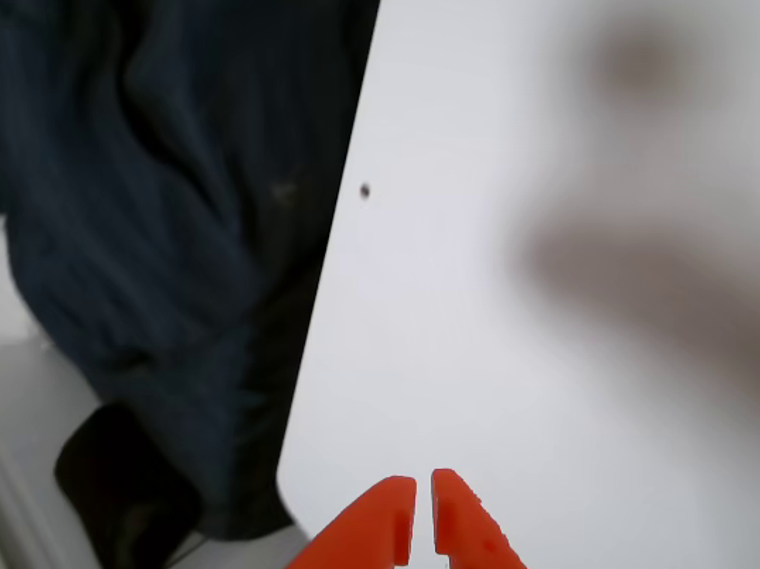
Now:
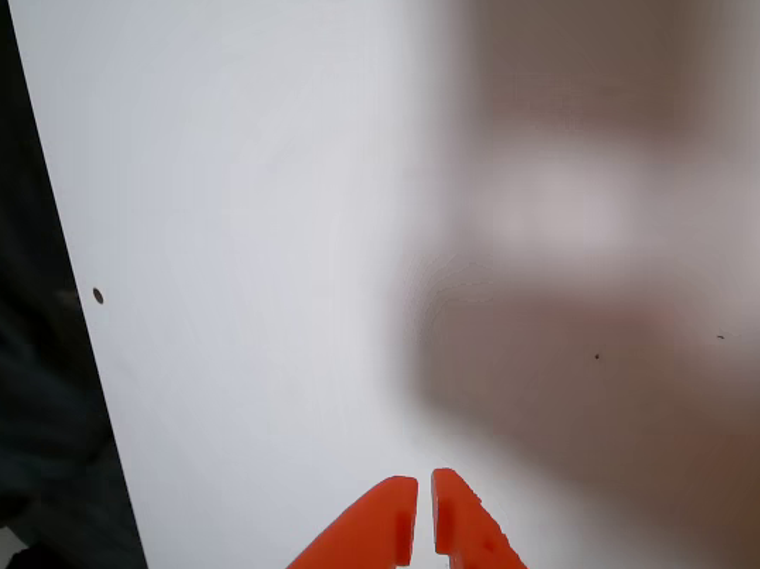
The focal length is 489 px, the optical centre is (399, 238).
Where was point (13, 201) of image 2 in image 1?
[268, 103]
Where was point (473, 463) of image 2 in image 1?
[709, 360]
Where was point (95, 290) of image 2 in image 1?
[363, 186]
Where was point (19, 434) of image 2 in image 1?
[187, 296]
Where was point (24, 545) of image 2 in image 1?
[102, 405]
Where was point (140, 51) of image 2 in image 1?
[526, 16]
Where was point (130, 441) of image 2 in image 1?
[334, 312]
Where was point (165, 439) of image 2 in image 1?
[380, 314]
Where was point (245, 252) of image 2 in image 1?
[555, 177]
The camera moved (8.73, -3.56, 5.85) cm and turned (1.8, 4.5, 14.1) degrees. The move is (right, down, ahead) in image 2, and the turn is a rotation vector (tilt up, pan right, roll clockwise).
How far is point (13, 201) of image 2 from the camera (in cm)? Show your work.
In image 1: (268, 103)
Lens distortion: small
With the camera's turn undone = (268, 103) rotated by (-1.8, -4.5, -14.1) degrees = (199, 157)
Shift in x = 199 - 13 = 186 px
Pixels from centre = 199 - 399 = -200 px
Depth = (focal length * move right - pixels from centre * move ahead) / shift = (489 * 8.73 - (-200) * 5.85) / 186 = (4268.97 - (-1170)) / 186 = 5438.97 / 186 = 29.2 cm
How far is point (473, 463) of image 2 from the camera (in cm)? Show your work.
In image 1: (709, 360)
Lens distortion: small
With the camera's turn undone = (709, 360) rotated by (-1.8, -4.5, -14.1) degrees = (680, 299)
Shift in x = 680 - 473 = 207 px
Pixels from centre = 680 - 399 = 281 px
Depth = (focal length * move right - pixels from centre * move ahead) / shift = (489 * 8.73 - 281 * 5.85) / 207 = (4268.97 - 1643.85) / 207 = 2625.12 / 207 = 12.7 cm
